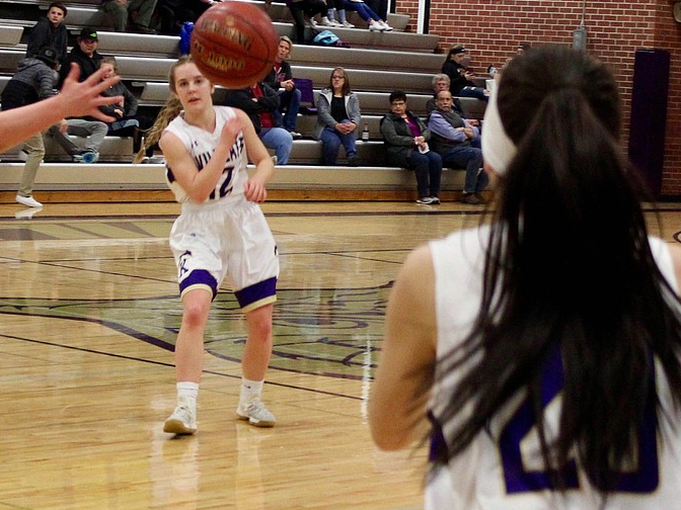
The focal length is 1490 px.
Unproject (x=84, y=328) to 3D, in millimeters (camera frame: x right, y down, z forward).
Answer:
(-1369, 393, 7913)

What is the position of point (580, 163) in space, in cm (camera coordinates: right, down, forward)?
(26, -10, 161)

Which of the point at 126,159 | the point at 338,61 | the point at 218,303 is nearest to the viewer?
the point at 218,303

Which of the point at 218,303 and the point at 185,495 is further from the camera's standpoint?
the point at 218,303

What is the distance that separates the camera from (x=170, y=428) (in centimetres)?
552

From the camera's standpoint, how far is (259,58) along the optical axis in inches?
230

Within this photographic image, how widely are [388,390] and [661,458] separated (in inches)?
12.4

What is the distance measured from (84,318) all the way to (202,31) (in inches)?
110

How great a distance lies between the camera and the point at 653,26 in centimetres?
1976

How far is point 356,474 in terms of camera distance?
16.9 feet

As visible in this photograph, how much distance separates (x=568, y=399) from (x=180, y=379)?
411 centimetres

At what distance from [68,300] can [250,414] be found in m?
3.26

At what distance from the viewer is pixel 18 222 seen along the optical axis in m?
12.9

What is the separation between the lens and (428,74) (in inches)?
803

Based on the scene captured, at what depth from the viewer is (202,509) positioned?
15.0 ft

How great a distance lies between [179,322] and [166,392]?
72.8 inches

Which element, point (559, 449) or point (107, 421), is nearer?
point (559, 449)

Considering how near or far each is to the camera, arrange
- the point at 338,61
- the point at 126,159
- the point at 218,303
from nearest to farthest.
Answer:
the point at 218,303 → the point at 126,159 → the point at 338,61

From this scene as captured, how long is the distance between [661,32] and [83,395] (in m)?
15.0

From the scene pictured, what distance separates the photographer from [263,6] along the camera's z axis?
19.3 m

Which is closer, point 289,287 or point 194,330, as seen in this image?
point 194,330

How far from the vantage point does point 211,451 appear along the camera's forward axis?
17.7 feet

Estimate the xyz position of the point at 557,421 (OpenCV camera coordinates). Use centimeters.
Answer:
(23, 18, 161)
